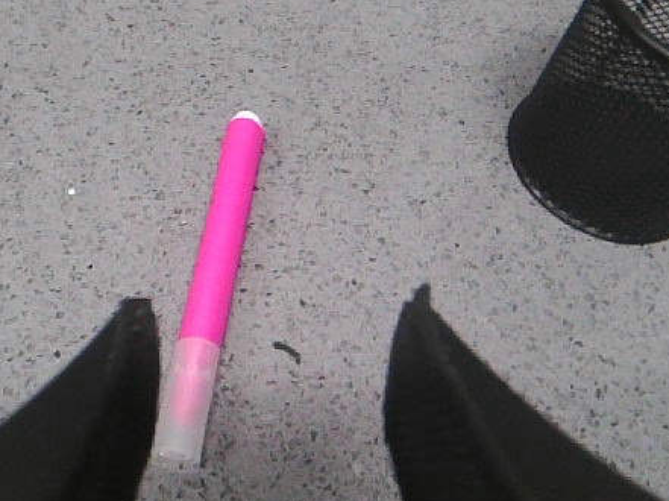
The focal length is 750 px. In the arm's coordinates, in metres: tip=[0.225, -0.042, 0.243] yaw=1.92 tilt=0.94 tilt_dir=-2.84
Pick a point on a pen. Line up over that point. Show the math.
Pen: at (220, 275)
Where the gripper would land: (230, 491)
Error right in the picture ≈ -0.007 m
Error up in the picture ≈ 0.064 m
Picture right, in the arm's axes = (cos(yaw), sin(yaw)) = (cos(1.92), sin(1.92)) = (-0.342, 0.940)
Picture up, in the arm's axes = (-sin(yaw), cos(yaw)) = (-0.940, -0.342)
Move = error right × picture right + error up × picture up = -0.007 × (-0.342, 0.940) + 0.064 × (-0.940, -0.342) = (-0.058, -0.028) m
Target = tip + move = (0.225, -0.042) + (-0.058, -0.028) = (0.167, -0.070) m
Length of the move = √((-0.058)² + (-0.028)²) = 0.064 m
Lined up before moving (within 0.02 m)? 0.064 ≥ 0.02, so no
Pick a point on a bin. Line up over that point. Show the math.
Bin: at (642, 93)
Where the gripper would land: (230, 491)
Error right in the picture ≈ 0.124 m
Error up in the picture ≈ 0.111 m
Picture right, in the arm's axes = (cos(yaw), sin(yaw)) = (cos(1.92), sin(1.92)) = (-0.342, 0.940)
Picture up, in the arm's axes = (-sin(yaw), cos(yaw)) = (-0.940, -0.342)
Move = error right × picture right + error up × picture up = 0.124 × (-0.342, 0.940) + 0.111 × (-0.940, -0.342) = (-0.147, 0.079) m
Target = tip + move = (0.225, -0.042) + (-0.147, 0.079) = (0.078, 0.037) m
Length of the move = √((-0.147)² + 0.079²) = 0.167 m
Lined up before moving (within 0.02 m)? 0.167 ≥ 0.02, so no
